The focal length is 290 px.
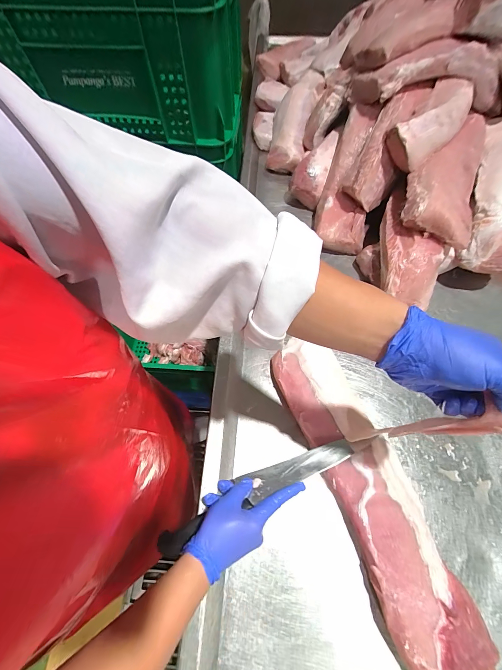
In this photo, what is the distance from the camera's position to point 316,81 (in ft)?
3.061

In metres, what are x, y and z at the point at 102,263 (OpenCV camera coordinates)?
(-0.133, -0.064, 0.257)

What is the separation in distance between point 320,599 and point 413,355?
1.296ft

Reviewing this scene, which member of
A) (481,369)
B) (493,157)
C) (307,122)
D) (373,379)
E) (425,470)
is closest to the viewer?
(481,369)

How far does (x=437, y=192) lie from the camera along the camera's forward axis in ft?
1.817

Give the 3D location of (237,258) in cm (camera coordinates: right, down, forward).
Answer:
(-1.1, -6.3, 23.9)

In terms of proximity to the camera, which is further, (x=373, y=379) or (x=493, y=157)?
(x=493, y=157)

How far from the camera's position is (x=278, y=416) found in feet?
1.730

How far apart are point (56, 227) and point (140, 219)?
2.30 inches

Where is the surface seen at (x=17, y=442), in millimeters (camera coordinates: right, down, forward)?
(-147, 67, 180)

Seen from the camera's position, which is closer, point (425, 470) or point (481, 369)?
point (481, 369)

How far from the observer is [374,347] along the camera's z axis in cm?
26.4

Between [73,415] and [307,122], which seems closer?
[73,415]

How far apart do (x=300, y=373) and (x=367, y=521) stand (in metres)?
0.239

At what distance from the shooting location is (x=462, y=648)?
0.353 m

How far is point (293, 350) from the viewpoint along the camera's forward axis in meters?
0.554

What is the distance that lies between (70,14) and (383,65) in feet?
2.077

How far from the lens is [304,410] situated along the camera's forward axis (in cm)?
49.8

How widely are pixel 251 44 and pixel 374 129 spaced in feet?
5.916

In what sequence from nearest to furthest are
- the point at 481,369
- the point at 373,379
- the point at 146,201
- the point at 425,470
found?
the point at 146,201 < the point at 481,369 < the point at 425,470 < the point at 373,379

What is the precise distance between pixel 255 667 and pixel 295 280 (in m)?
0.497

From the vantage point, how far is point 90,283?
1.019 ft

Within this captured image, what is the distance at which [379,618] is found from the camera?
405 mm
